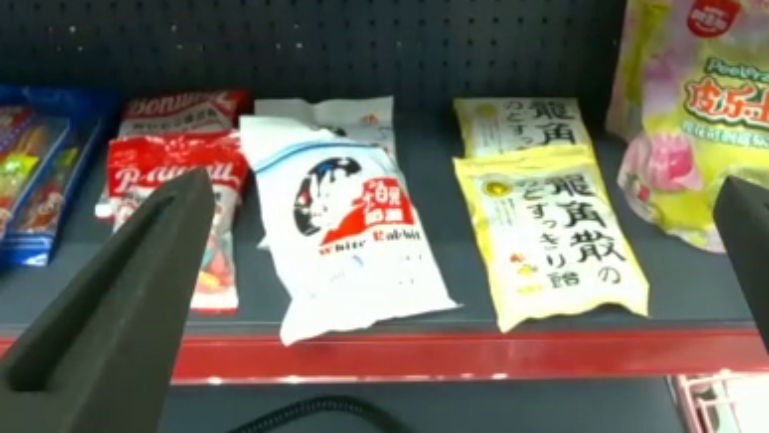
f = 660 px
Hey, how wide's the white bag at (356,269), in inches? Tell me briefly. I'd put it at 4.4 inches.
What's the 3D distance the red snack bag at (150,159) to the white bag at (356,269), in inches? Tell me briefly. roughly 8.5 inches
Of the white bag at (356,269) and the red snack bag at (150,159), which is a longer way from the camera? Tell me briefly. That's the red snack bag.
